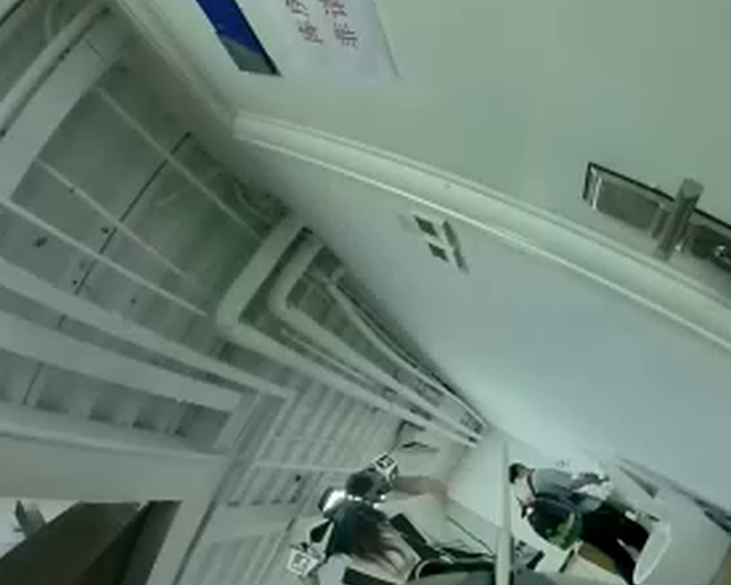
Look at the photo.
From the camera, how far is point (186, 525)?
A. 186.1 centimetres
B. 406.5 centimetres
A.
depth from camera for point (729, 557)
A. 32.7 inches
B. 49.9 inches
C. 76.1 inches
B.
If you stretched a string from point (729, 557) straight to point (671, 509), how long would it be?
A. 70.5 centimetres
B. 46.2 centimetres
B.
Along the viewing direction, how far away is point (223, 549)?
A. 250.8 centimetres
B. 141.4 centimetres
A.
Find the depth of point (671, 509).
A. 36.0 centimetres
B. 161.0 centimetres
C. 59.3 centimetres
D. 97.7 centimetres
B.
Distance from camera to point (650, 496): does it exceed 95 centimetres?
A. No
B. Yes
B.
